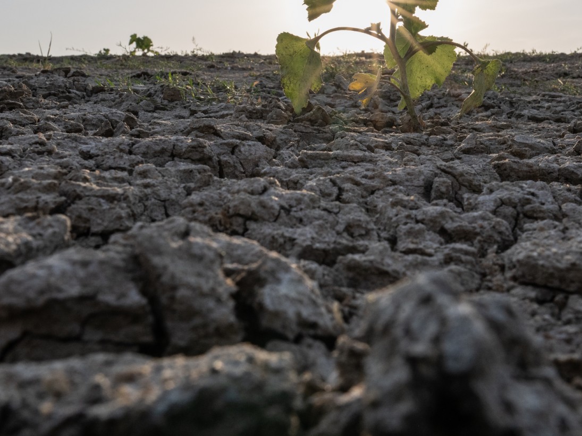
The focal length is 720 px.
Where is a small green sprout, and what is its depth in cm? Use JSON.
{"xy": [403, 2], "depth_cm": 56.9}
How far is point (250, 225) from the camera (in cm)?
36.1
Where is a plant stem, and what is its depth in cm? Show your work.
Position in the image: (402, 74)
Edge pixels: (390, 5), (415, 130)
Size in pixels = √((415 - 390)² + (130 - 5)²) = 127 px
Real size ≈ 10.1 cm
Depth = focal length × real size / size in pixels = 720 × 10.1 / 127 = 57.3 cm
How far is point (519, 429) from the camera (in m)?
0.192
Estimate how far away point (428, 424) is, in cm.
19.2
